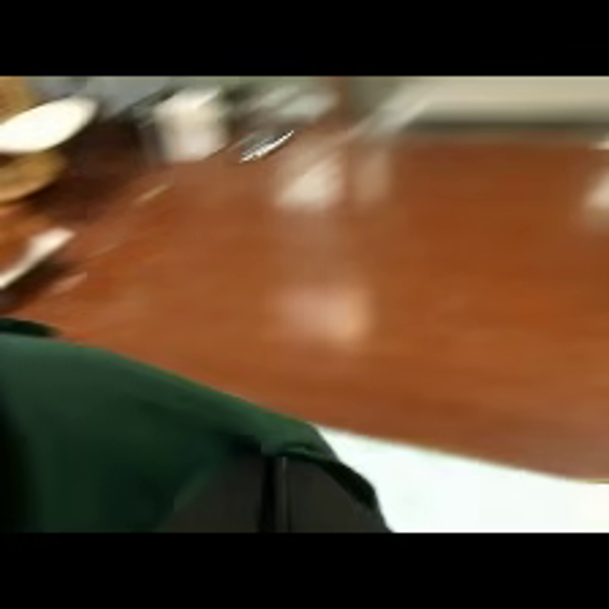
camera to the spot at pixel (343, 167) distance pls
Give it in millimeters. 1231
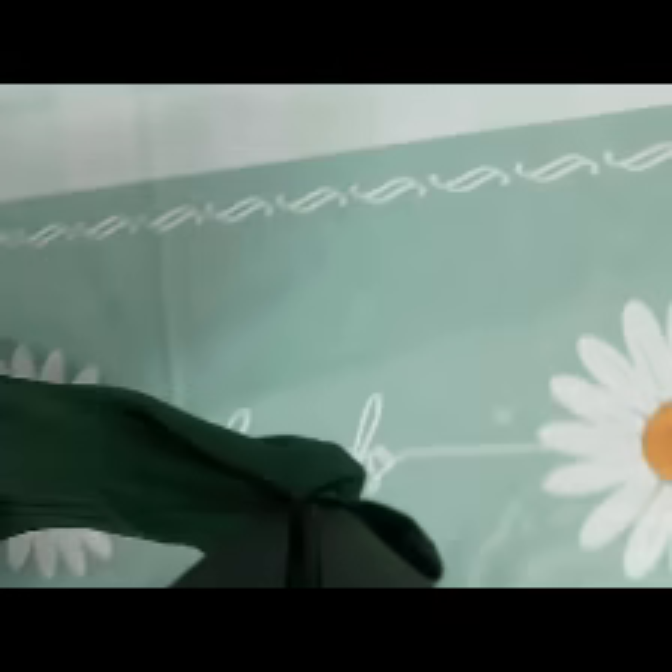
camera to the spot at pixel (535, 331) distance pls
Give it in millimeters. 317
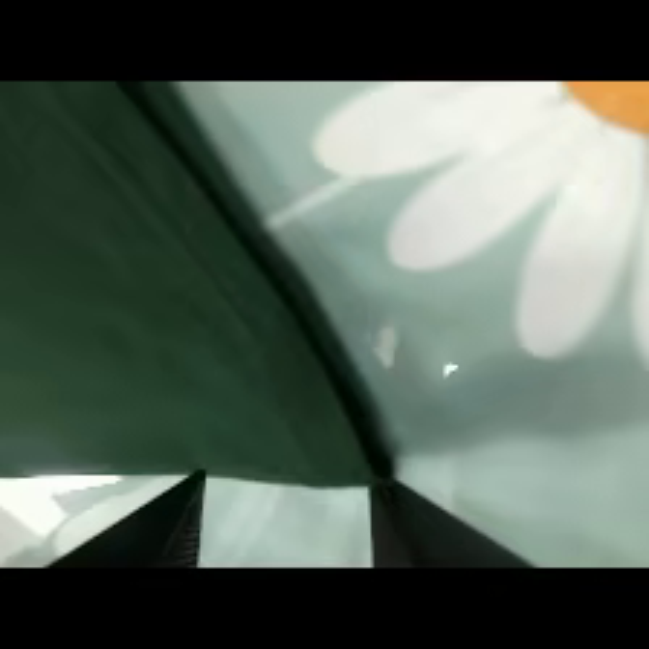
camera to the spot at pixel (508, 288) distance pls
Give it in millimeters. 140
